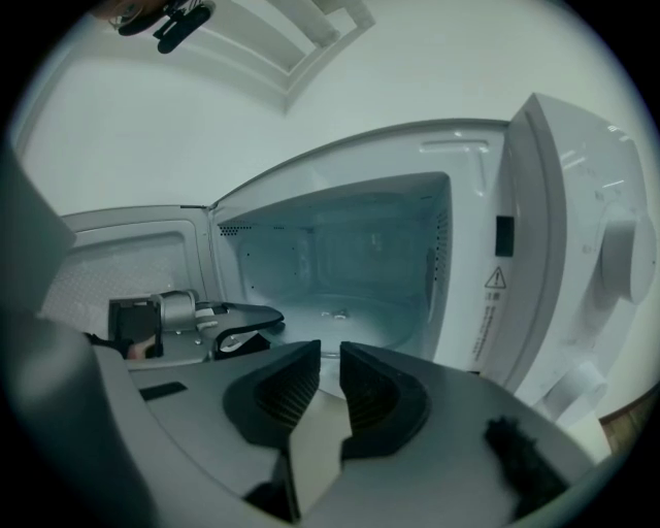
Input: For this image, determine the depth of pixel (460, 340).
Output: 7.8 centimetres
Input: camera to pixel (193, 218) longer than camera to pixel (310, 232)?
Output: no
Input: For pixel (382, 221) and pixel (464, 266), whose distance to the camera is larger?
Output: pixel (382, 221)
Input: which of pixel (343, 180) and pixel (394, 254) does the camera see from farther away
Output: pixel (394, 254)
